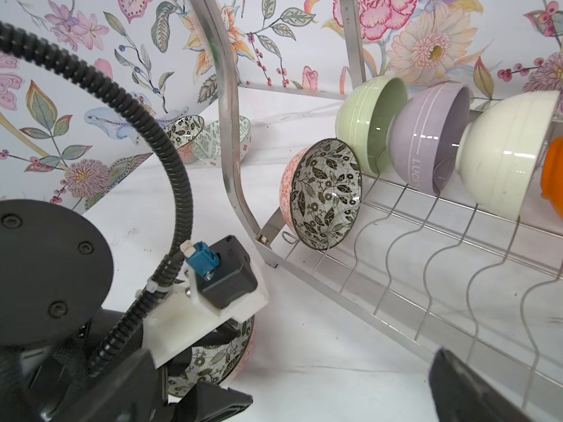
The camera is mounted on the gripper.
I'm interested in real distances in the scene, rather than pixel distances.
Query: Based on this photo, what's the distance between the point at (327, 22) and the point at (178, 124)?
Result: 0.370 m
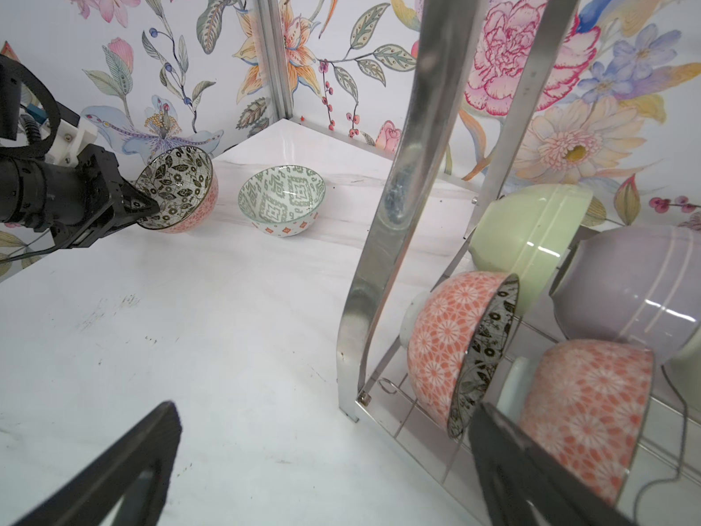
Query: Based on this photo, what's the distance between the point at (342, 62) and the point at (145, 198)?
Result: 0.409 m
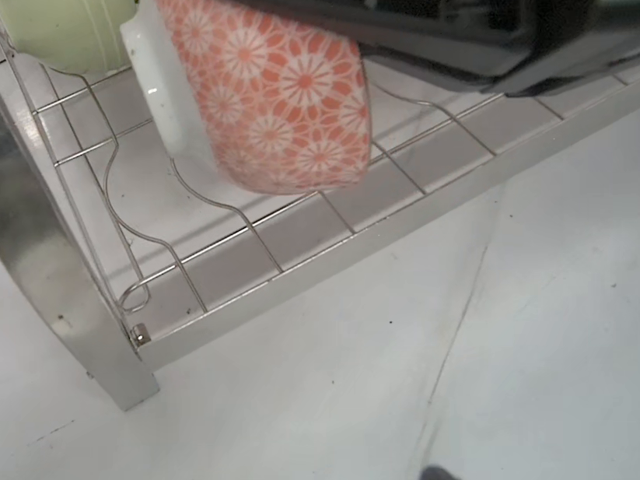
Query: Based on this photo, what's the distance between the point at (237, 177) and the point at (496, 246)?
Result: 0.171 m
